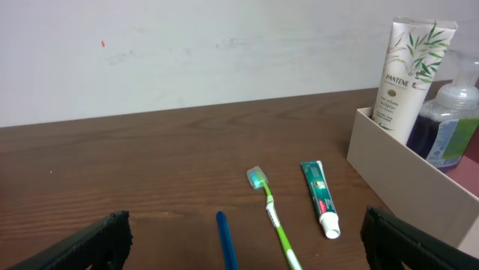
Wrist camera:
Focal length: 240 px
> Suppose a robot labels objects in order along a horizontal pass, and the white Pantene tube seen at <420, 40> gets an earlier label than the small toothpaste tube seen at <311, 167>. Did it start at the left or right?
right
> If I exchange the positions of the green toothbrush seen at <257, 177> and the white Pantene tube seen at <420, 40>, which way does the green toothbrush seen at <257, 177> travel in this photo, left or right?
right
